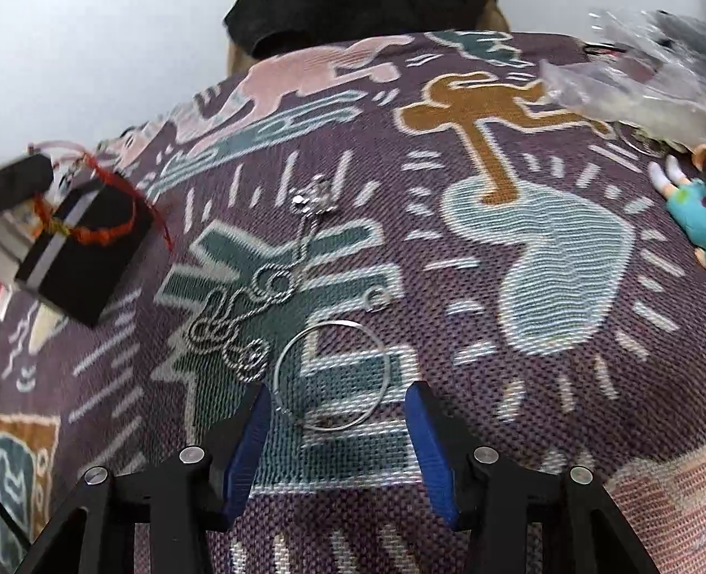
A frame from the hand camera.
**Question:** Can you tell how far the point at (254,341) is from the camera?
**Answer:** 0.157 m.

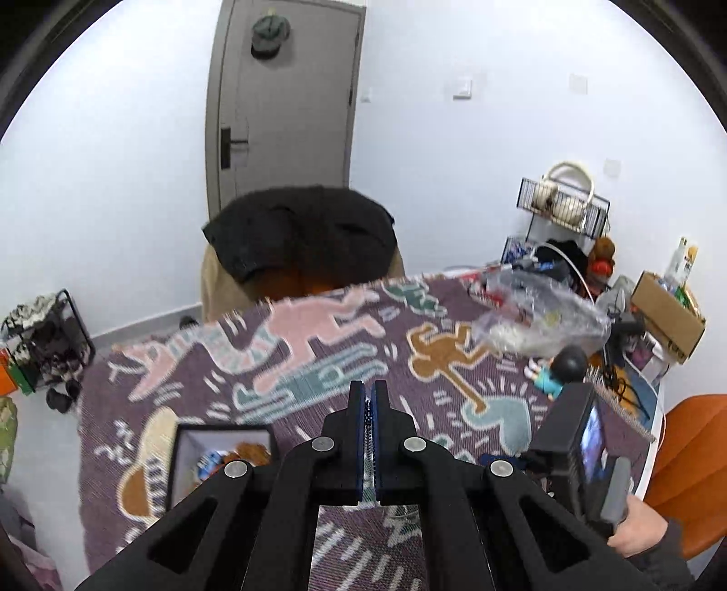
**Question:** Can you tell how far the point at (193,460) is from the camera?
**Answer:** 0.222 m.

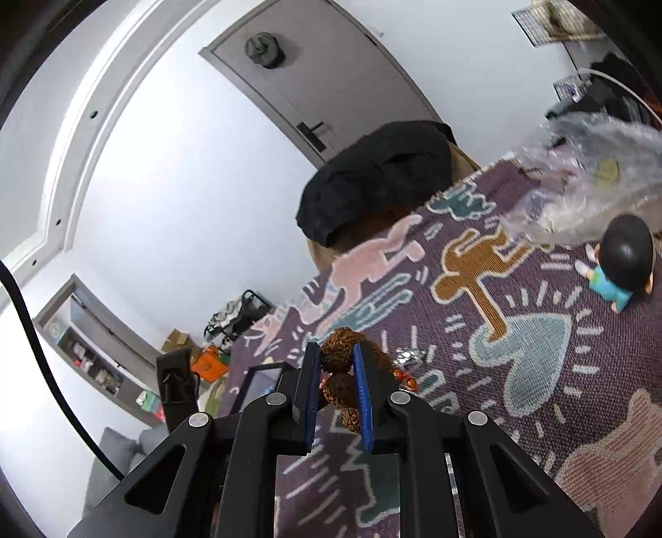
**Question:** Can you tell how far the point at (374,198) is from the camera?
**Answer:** 0.632 m.

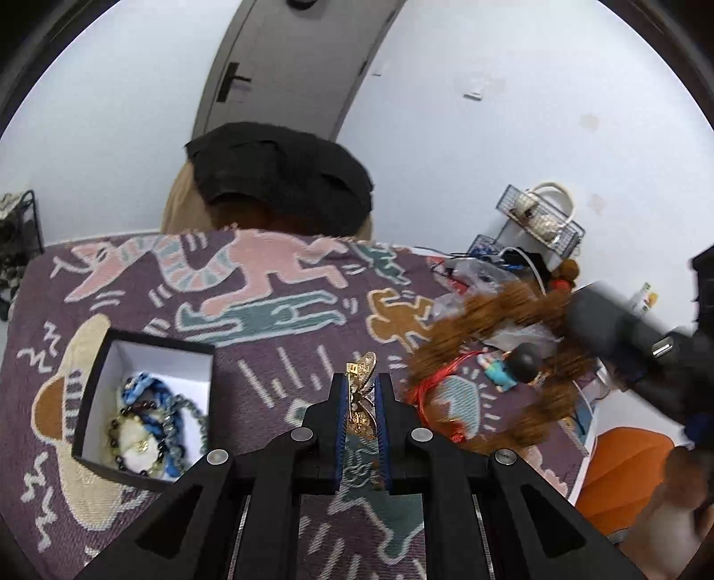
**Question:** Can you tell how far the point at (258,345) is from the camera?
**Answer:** 0.285 m.

